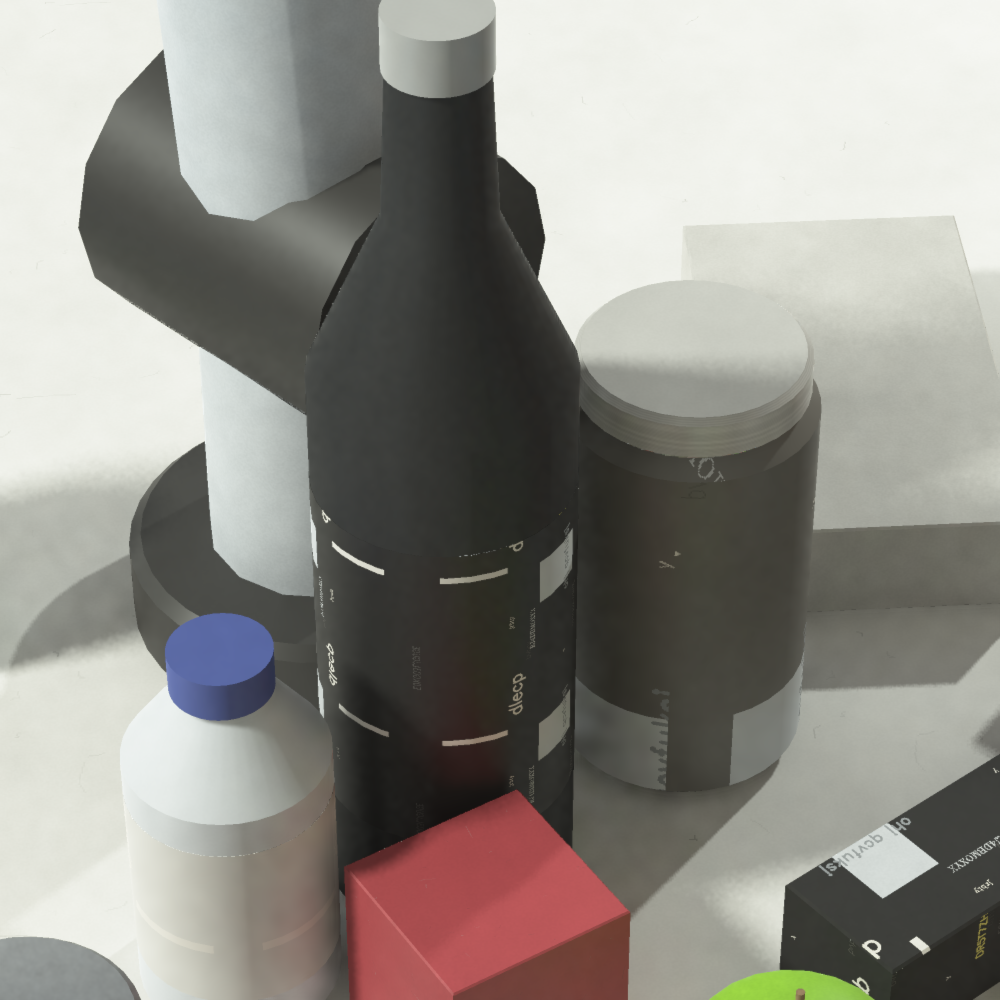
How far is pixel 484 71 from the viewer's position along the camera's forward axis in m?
0.911

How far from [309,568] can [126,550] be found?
10.3 cm

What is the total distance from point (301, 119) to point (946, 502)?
27.8cm

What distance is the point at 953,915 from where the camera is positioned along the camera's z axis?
3.375 feet

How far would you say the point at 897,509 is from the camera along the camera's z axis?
117.1 cm

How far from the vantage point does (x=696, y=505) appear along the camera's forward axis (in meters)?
1.038

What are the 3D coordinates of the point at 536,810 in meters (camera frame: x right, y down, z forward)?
(0.011, 0.090, 1.031)

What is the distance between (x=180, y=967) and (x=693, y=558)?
7.51 inches

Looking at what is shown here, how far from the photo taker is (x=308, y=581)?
1.135 metres

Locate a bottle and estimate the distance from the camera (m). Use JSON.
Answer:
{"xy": [443, 471], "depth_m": 0.958}

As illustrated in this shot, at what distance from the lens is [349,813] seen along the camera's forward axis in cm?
105.9

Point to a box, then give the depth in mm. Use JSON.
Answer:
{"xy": [884, 401], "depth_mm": 1215}

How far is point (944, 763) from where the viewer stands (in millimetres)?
1130

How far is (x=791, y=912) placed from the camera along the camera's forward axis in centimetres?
104.3

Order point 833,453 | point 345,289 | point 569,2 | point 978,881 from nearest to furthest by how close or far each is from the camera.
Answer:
point 345,289 < point 978,881 < point 833,453 < point 569,2

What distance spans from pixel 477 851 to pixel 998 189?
46.3cm

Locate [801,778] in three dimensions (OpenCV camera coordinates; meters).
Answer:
(0.095, 0.088, 1.125)

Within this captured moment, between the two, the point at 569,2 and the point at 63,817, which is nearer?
the point at 63,817

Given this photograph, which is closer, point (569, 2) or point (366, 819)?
point (366, 819)
